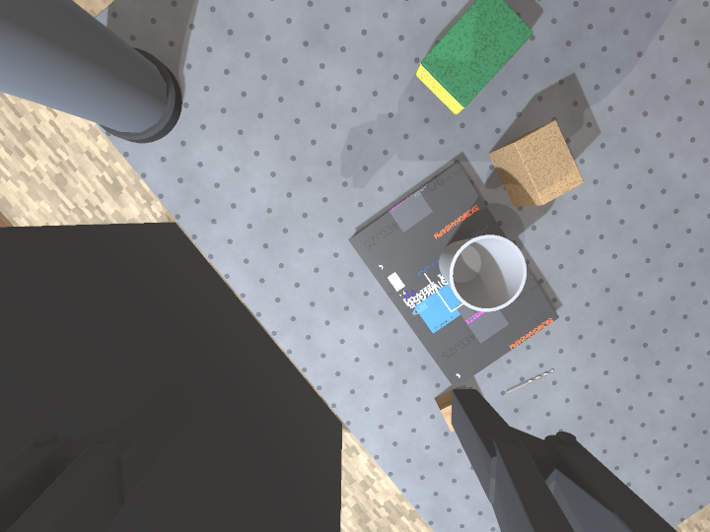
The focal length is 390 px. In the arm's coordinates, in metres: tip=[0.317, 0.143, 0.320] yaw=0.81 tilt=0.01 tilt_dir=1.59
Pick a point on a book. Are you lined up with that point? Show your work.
Book: pixel (421, 285)
Spot straight below the gripper: (337, 274)
Gap right in the image ≈ 0.092 m
Gap up in the image ≈ -0.009 m
Image right, in the arm's axes = (cos(yaw), sin(yaw)) = (cos(0.81), sin(0.81)) = (0.689, 0.724)
Image up, in the arm's axes = (-sin(yaw), cos(yaw)) = (-0.724, 0.689)
Move = gap right × image right + gap up × image up = 0.092 × (0.689, 0.724) + (-0.009) × (-0.724, 0.689) = (0.070, 0.060) m
New position = tip + move = (0.317, 0.143) + (0.070, 0.060) = (0.387, 0.203) m
Distance to move = √(0.070² + 0.060²) = 0.092 m
Lined up (within 0.02 m)? 0.092 ≥ 0.02, so no
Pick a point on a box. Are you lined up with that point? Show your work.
Box: pixel (536, 166)
Spot straight below the gripper: (337, 274)
Gap right in the image ≈ 0.187 m
Gap up in the image ≈ 0.114 m
Image right, in the arm's axes = (cos(yaw), sin(yaw)) = (cos(0.81), sin(0.81)) = (0.689, 0.724)
Image up, in the arm's axes = (-sin(yaw), cos(yaw)) = (-0.724, 0.689)
Move = gap right × image right + gap up × image up = 0.187 × (0.689, 0.724) + 0.114 × (-0.724, 0.689) = (0.046, 0.214) m
New position = tip + move = (0.317, 0.143) + (0.046, 0.214) = (0.363, 0.357) m
Distance to move = √(0.046² + 0.214²) = 0.219 m
Lined up (within 0.02 m)? 0.219 ≥ 0.02, so no
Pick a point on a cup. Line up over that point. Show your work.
Cup: pixel (484, 271)
Spot straight below the gripper: (337, 274)
Gap right in the image ≈ 0.156 m
Gap up in the image ≈ 0.009 m
Image right, in the arm's axes = (cos(yaw), sin(yaw)) = (cos(0.81), sin(0.81)) = (0.689, 0.724)
Image up, in the arm's axes = (-sin(yaw), cos(yaw)) = (-0.724, 0.689)
Move = gap right × image right + gap up × image up = 0.156 × (0.689, 0.724) + 0.009 × (-0.724, 0.689) = (0.101, 0.119) m
New position = tip + move = (0.317, 0.143) + (0.101, 0.119) = (0.418, 0.262) m
Distance to move = √(0.101² + 0.119²) = 0.156 m
Lined up already (within 0.02 m)? 0.156 ≥ 0.02, so no
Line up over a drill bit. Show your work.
Drill bit: pixel (529, 381)
Spot straight below the gripper: (337, 274)
Gap right in the image ≈ 0.227 m
Gap up in the image ≈ -0.125 m
Image right, in the arm's axes = (cos(yaw), sin(yaw)) = (cos(0.81), sin(0.81)) = (0.689, 0.724)
Image up, in the arm's axes = (-sin(yaw), cos(yaw)) = (-0.724, 0.689)
Move = gap right × image right + gap up × image up = 0.227 × (0.689, 0.724) + (-0.125) × (-0.724, 0.689) = (0.247, 0.078) m
New position = tip + move = (0.317, 0.143) + (0.247, 0.078) = (0.564, 0.221) m
Distance to move = √(0.247² + 0.078²) = 0.259 m
Lined up already (within 0.02 m)? 0.259 ≥ 0.02, so no
